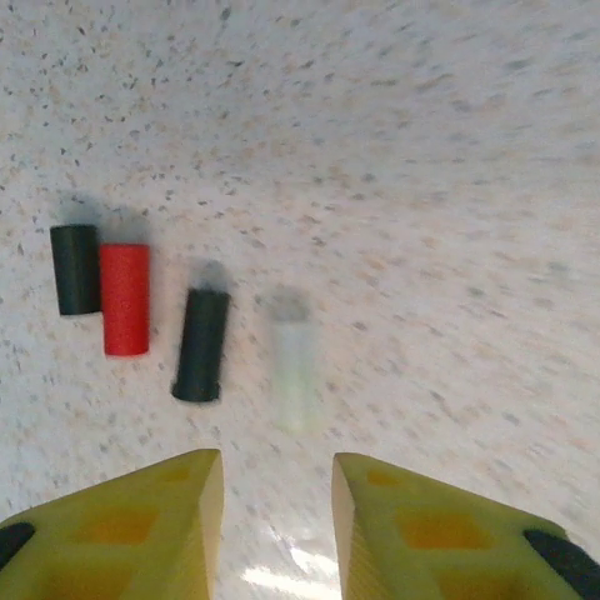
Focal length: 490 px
Reading the image from its left edge, does the black cap at (73, 270) come later than the blurred whitish cap at (293, 375)? no
To put the black cap at (73, 270) dead centre, is aiming the camera a bit more to the right the correct fix? no
Which side of the blurred whitish cap at (293, 375), left or right in the image, would need padding to protect it from a sideways knock against the red cap at (125, 299)? left
To spot the red cap at (125, 299) near the end of an edge-to-edge sweep of the photo, should the sweep begin at the right or left edge? right
